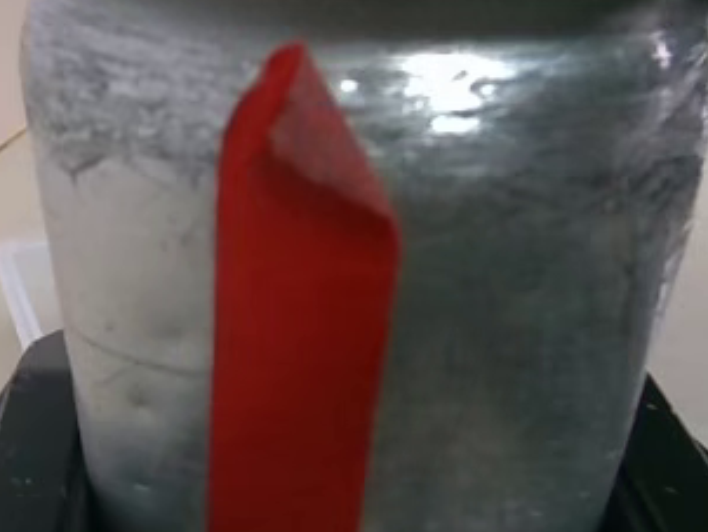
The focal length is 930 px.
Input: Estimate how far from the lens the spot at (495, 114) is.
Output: around 0.055 meters
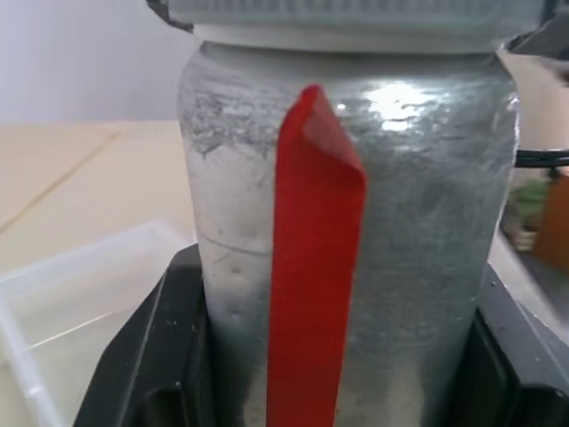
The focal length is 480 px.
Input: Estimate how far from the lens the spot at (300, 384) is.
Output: around 0.061 meters
